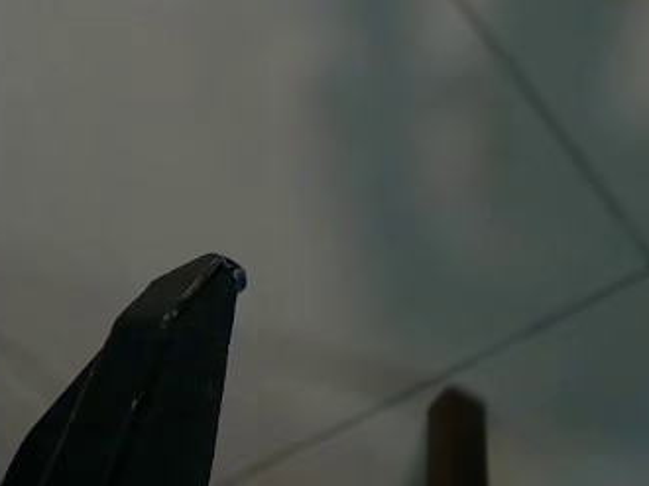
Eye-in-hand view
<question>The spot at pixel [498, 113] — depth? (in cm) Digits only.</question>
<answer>58.6</answer>
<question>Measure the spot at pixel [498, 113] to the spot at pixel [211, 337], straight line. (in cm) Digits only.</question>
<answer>51.7</answer>
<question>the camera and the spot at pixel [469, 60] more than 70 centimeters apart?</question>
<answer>no</answer>
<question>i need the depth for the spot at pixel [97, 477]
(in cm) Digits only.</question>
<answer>7.4</answer>
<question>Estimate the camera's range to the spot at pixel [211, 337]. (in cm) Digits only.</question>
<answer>10.2</answer>
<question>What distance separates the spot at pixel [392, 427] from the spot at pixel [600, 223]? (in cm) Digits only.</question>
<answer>28.8</answer>
